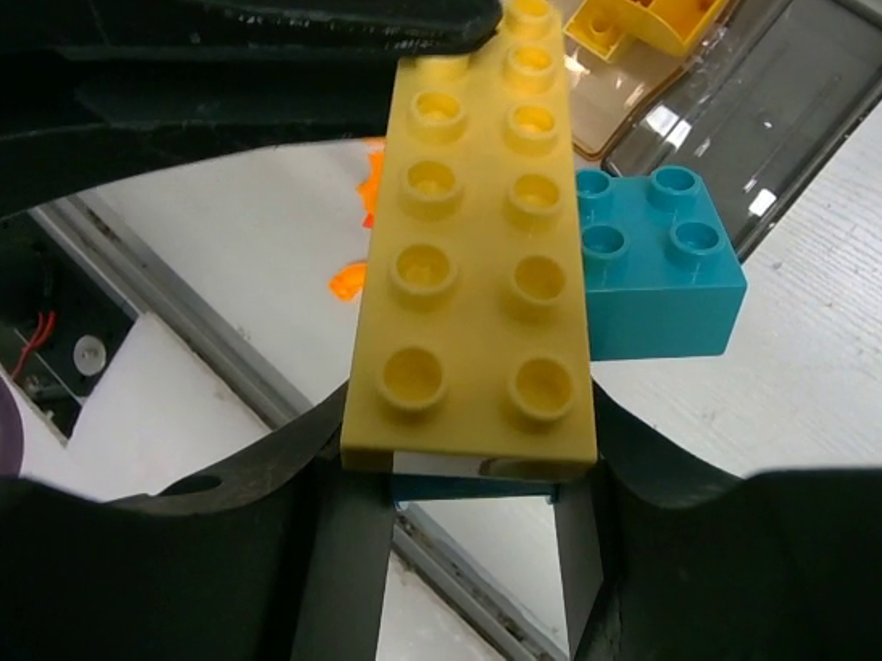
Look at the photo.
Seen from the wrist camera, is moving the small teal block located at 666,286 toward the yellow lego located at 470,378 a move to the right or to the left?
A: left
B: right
A: left
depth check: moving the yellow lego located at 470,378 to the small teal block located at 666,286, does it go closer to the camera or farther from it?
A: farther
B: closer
A: farther
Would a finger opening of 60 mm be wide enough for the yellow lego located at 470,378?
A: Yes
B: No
A: Yes
